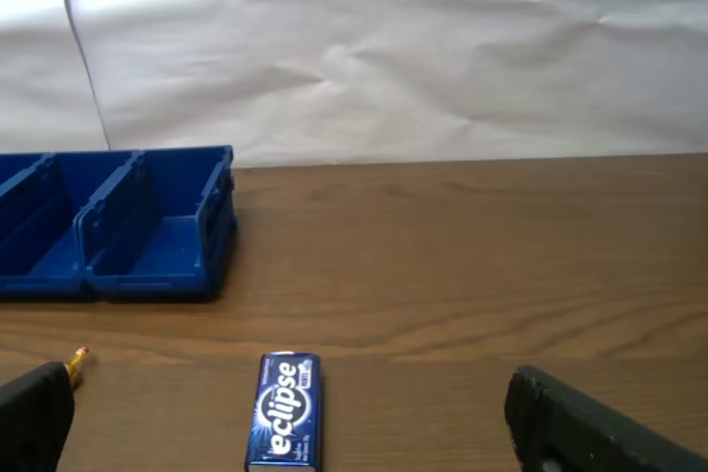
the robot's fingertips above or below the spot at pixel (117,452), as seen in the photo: above
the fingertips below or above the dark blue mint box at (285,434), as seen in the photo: above
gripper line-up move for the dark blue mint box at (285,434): 6 mm left / 143 mm down
